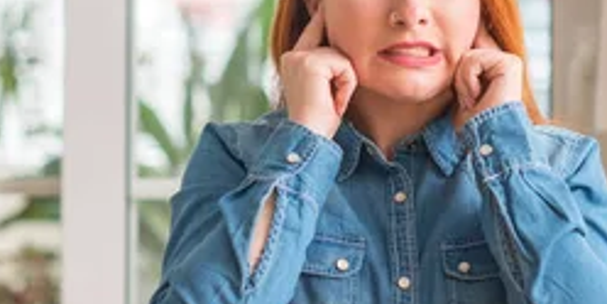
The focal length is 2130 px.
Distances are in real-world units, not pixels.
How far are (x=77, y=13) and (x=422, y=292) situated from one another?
1539mm

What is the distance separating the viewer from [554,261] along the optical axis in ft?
5.74

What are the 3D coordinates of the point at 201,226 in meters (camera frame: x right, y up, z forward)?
(-0.09, -0.07, 1.86)

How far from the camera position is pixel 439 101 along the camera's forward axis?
1.90 meters

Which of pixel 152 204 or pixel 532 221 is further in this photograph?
pixel 152 204

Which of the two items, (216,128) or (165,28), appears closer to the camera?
(216,128)

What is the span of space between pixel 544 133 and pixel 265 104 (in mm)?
1471

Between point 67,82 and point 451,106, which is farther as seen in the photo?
point 67,82

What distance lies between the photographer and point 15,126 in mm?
3361

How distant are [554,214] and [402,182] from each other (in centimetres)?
15

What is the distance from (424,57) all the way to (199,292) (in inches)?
11.2

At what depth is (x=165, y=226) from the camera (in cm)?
333

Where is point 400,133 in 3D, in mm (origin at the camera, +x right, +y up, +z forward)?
(86, 16, 1904)

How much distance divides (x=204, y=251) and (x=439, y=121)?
25 centimetres

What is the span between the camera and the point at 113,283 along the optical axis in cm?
326

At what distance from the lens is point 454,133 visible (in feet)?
6.18

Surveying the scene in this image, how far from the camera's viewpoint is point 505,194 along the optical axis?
1770mm

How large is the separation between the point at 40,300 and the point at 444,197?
1.89 m

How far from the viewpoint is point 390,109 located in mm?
1902

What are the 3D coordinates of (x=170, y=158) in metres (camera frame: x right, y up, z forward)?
(-0.21, -0.01, 3.33)

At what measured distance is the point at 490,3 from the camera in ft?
6.21
